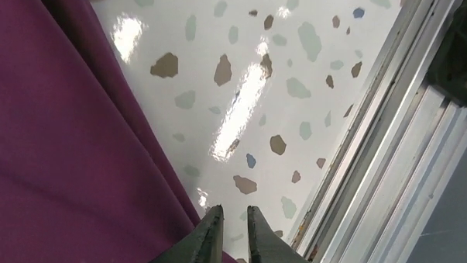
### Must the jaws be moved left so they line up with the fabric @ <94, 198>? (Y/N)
Y

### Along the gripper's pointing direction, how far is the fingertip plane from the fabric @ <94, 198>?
26 mm

